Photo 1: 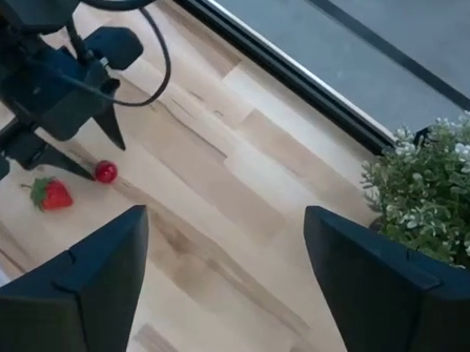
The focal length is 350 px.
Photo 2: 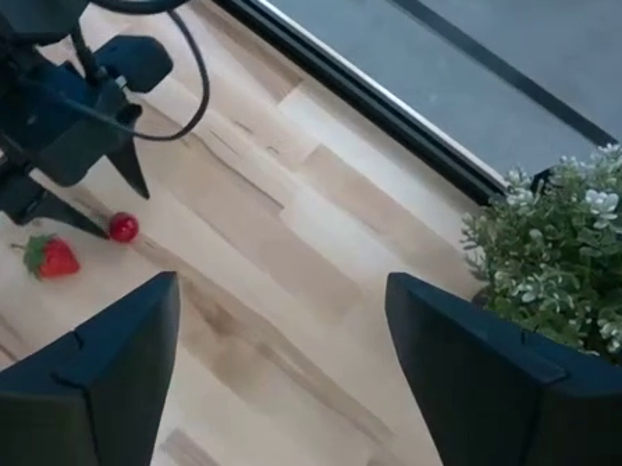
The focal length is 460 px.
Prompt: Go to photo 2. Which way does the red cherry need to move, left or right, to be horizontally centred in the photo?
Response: right

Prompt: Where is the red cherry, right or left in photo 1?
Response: left

